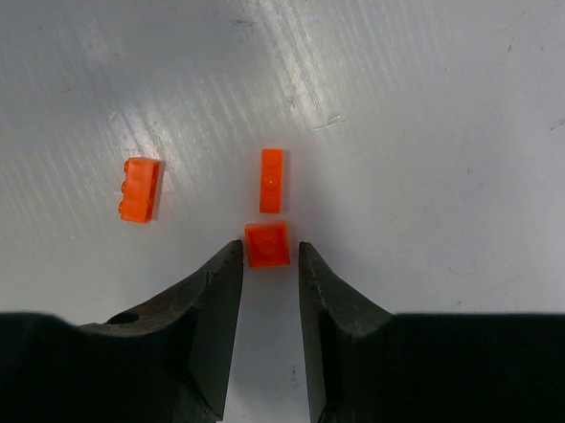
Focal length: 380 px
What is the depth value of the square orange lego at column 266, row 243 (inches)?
I'd say 5.8 inches.
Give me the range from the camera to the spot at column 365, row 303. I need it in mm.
It's 87 millimeters away.
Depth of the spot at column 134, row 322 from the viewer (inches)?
2.9 inches or so.
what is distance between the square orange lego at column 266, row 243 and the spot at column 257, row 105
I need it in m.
It's about 0.053 meters.
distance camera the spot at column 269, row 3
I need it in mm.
Approximately 138 millimeters.
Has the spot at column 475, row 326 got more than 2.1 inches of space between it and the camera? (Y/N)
N.
